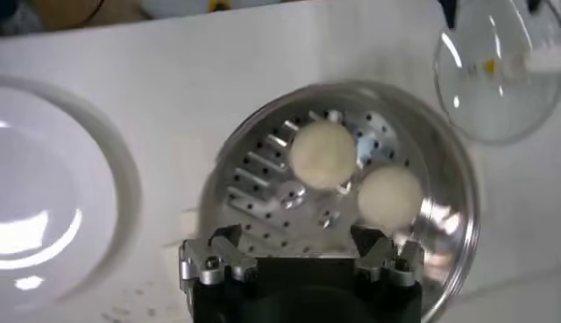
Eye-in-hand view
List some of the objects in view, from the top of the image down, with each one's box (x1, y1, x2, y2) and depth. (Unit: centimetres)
clear glass lid: [435, 0, 561, 143]; 54.3 cm
white plate: [0, 88, 117, 321]; 43.1 cm
white round bun: [289, 121, 357, 190]; 30.1 cm
white round bun: [358, 166, 423, 233]; 32.2 cm

